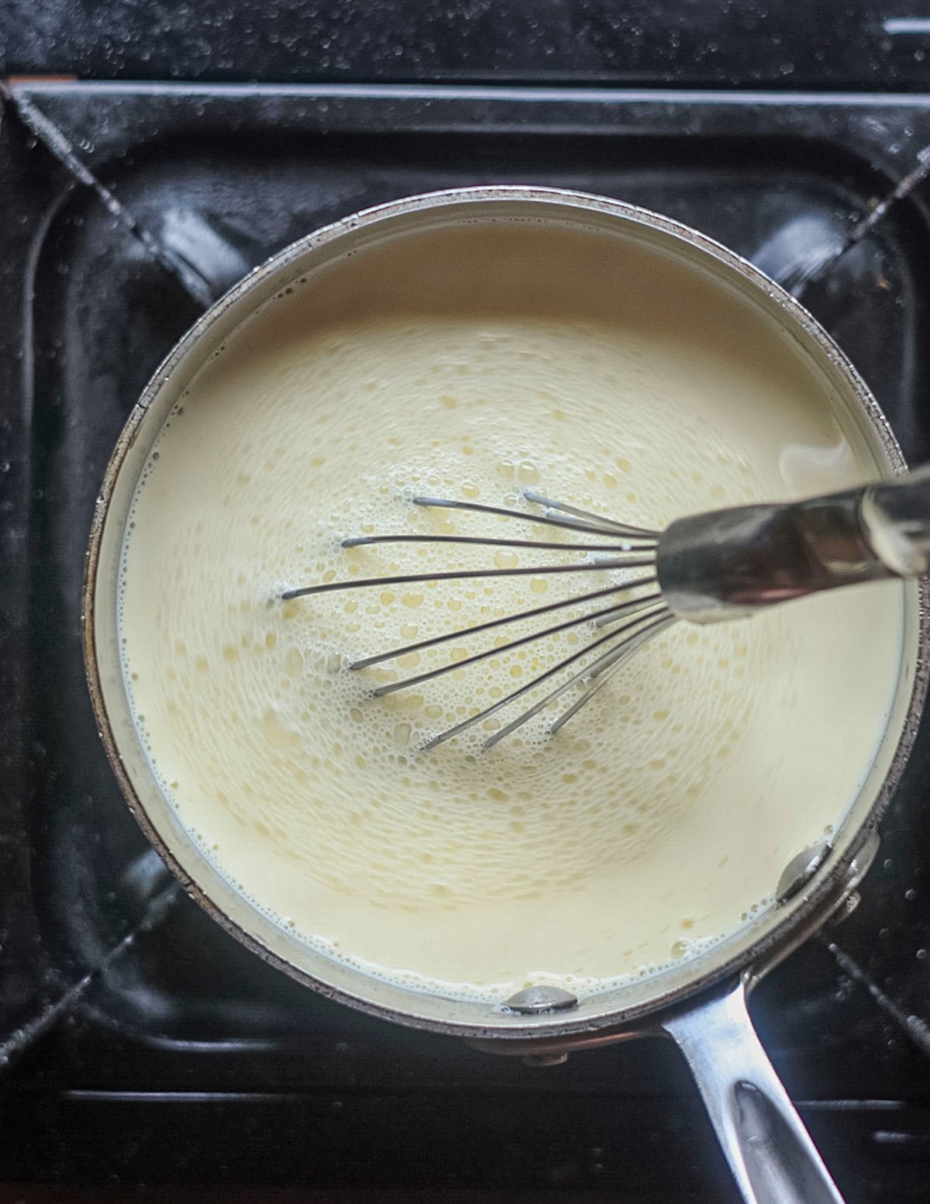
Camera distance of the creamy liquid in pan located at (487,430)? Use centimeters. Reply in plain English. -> The creamy liquid in pan located at (487,430) is at a depth of 36.8 centimeters.
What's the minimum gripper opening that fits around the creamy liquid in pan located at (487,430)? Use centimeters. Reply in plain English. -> To fit around the creamy liquid in pan located at (487,430), the fingers should spread 16.7 centimeters.
